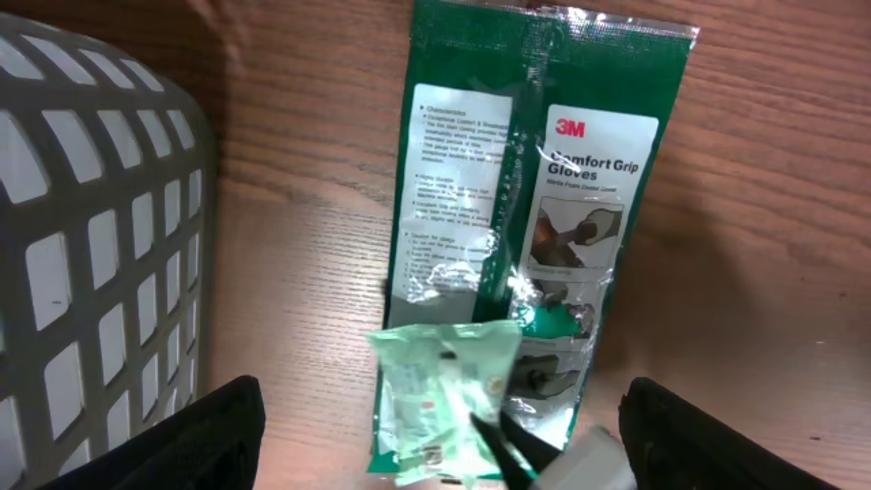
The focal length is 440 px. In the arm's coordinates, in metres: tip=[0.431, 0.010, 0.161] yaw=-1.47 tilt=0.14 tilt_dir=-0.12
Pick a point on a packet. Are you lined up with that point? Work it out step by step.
Packet: pixel (542, 86)
Going straight down, the gripper lands at: (426, 215)
Error right in the image ≈ 0.059 m
Error up in the image ≈ 0.068 m
Image right, in the arm's axes = (cos(yaw), sin(yaw)) = (cos(-1.47), sin(-1.47)) = (0.101, -0.995)
Image up, in the arm's axes = (-sin(yaw), cos(yaw)) = (0.995, 0.101)
Move = error right * image right + error up * image up = 0.059 * (0.101, -0.995) + 0.068 * (0.995, 0.101) = (0.074, -0.052) m
Goal = tip + move = (0.431, 0.010) + (0.074, -0.052) = (0.505, -0.042) m
Length of the move = sqrt(0.074^2 + (-0.052)^2) = 0.090 m
Lined up (within 0.02 m)? 0.090 >= 0.02, so no
